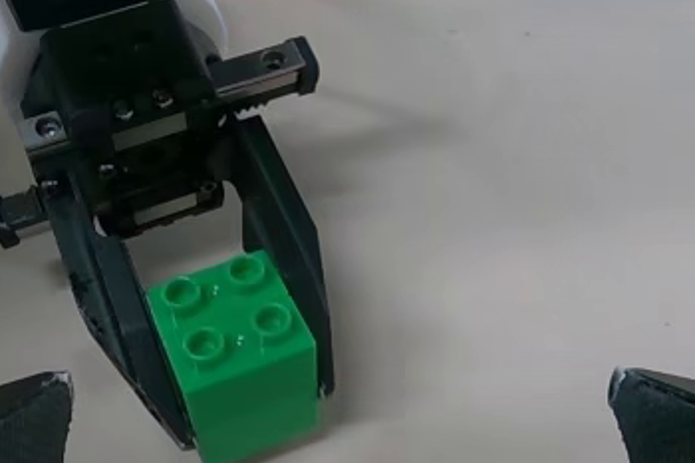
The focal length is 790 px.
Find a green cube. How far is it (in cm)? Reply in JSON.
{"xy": [241, 346], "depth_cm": 16.9}
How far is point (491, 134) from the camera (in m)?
0.255
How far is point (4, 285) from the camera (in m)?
0.232
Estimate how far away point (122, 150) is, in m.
0.188
